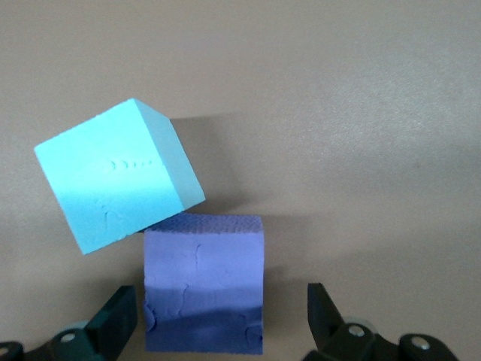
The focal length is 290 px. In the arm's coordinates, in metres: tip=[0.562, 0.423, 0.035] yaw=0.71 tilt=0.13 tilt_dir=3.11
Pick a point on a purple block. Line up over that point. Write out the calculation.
Purple block: at (204, 282)
Spot straight below the gripper: (223, 287)
Error right in the picture ≈ -0.006 m
Error up in the picture ≈ 0.012 m
Picture right, in the arm's axes = (cos(yaw), sin(yaw)) = (cos(0.71), sin(0.71)) = (0.758, 0.652)
Picture up, in the arm's axes = (-sin(yaw), cos(yaw)) = (-0.652, 0.758)
Move = error right × picture right + error up × picture up = -0.006 × (0.758, 0.652) + 0.012 × (-0.652, 0.758) = (-0.012, 0.005) m
Goal = tip + move = (0.562, 0.423) + (-0.012, 0.005) = (0.550, 0.428) m
Length of the move = √((-0.012)² + 0.005²) = 0.013 m
Already lined up (within 0.02 m)? 0.013 < 0.02, so yes
